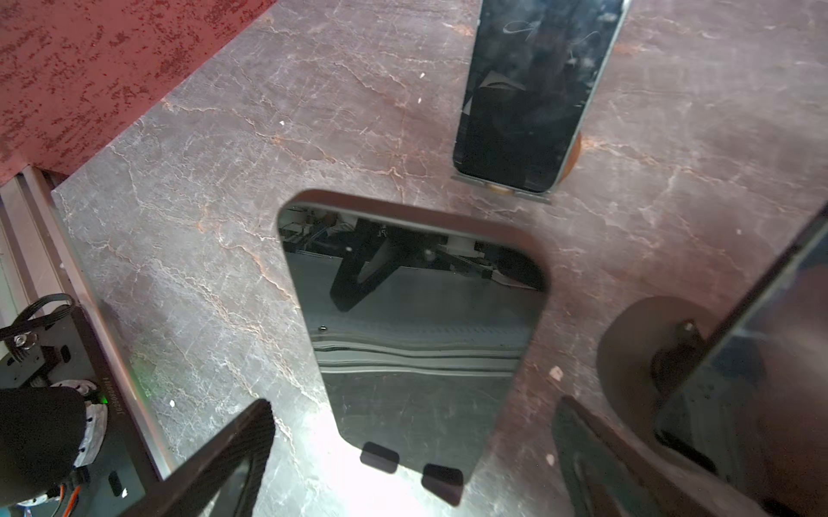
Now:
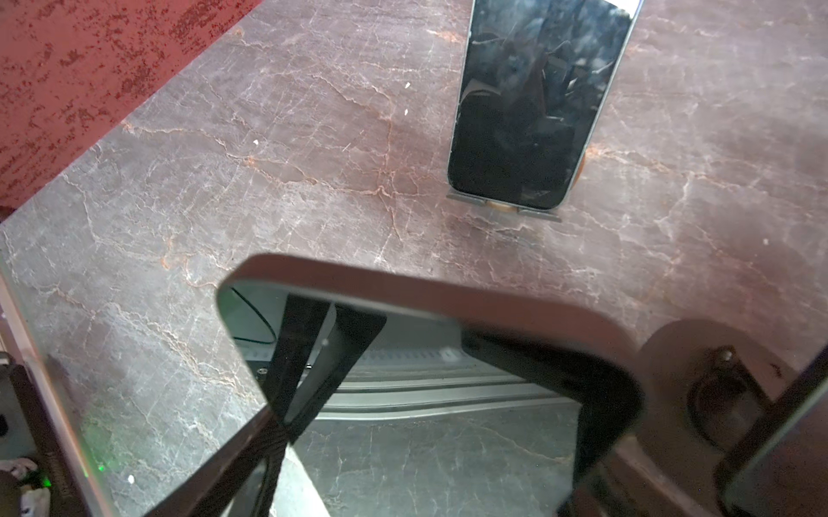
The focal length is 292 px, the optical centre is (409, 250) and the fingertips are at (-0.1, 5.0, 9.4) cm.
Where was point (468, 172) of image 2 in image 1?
[471, 156]
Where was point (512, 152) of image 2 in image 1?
[510, 140]
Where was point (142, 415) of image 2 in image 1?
[181, 352]
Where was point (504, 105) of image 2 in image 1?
[504, 96]
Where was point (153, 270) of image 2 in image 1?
[190, 233]
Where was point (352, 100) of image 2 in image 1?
[371, 87]
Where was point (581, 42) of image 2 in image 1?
[572, 43]
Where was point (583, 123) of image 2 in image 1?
[572, 116]
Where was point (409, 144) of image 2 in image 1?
[421, 130]
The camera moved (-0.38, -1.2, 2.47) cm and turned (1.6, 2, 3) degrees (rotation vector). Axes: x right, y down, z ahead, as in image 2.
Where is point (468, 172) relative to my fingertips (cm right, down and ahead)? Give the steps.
Same point in image 1: (471, 156)
Lens distortion: small
Corrected for the turn = (471, 156) rotated by (-1.6, -2, -3) degrees = (455, 163)
Parallax in x = 455 - 468 = -13 px
Pixels from centre = 455 - 409 = 46 px
Depth = (focal length · move right - pixels from centre · move ahead) / parallax = (292 · (-0.38) - 46 · 2.47) / (-13) = (-110.96 - 113.62) / (-13) = -224.58 / (-13) = 17.3 cm
Right of the camera ≈ 3.5 cm
Down from the camera ≈ -4.4 cm
From the fingertips = (right, down, depth) - fingertips = (3.5, -4.4, 17.3) - (-0.1, 5.0, 9.4) = (3.6, -9.4, 7.9) cm
Is that point where the fingertips would close? no
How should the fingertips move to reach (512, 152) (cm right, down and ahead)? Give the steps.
Same point in image 1: (510, 140)
Lens distortion: small
Corrected for the turn = (510, 140) rotated by (-1.6, -2, -3) degrees = (492, 146)
Parallax in x = 492 - 512 = -20 px
Pixels from centre = 492 - 409 = 83 px
Depth = (focal length · move right - pixels from centre · move ahead) / parallax = (292 · (-0.38) - 83 · 2.47) / (-20) = (-110.96 - 205.01) / (-20) = -315.97 / (-20) = 15.8 cm
Right of the camera ≈ 5.6 cm
Down from the camera ≈ -5.0 cm
From the fingertips = (right, down, depth) - fingertips = (5.6, -5.0, 15.8) - (-0.1, 5.0, 9.4) = (5.7, -10.0, 6.4) cm
Is that point where the fingertips would close? no
